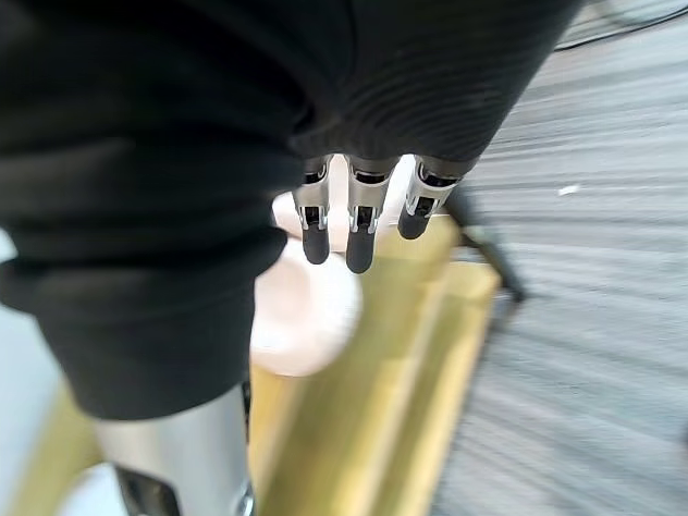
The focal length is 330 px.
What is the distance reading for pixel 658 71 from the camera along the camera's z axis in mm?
537

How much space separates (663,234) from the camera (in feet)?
1.521

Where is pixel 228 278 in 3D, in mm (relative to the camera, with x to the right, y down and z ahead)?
(-19, 3, 53)

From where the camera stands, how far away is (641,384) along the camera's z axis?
1.385 feet

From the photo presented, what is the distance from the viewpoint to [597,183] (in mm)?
539

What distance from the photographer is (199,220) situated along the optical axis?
0.048 metres

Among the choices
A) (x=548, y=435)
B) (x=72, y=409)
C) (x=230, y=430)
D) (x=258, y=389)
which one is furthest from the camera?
(x=548, y=435)

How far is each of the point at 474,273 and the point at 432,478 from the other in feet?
0.992

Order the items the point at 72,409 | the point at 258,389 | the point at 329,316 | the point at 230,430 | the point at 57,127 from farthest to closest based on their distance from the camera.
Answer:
the point at 72,409
the point at 258,389
the point at 329,316
the point at 230,430
the point at 57,127

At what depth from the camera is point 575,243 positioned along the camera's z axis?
1.738 ft

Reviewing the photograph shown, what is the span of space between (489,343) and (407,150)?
55.4 cm

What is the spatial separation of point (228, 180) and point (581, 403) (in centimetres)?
57.6

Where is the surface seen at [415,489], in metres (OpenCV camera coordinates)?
(0.101, 0.328, 0.452)

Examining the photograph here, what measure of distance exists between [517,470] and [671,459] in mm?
180

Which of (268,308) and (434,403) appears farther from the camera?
(434,403)

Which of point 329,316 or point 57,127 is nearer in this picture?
point 57,127

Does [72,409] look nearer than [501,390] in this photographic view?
Yes

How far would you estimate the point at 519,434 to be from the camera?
1.586ft

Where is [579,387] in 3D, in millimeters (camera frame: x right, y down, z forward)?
(333, 183, 461)

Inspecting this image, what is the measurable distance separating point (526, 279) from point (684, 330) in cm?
19.9

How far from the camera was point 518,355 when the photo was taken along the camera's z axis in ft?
1.711

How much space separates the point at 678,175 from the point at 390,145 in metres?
0.623

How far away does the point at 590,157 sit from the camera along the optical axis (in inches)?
22.02
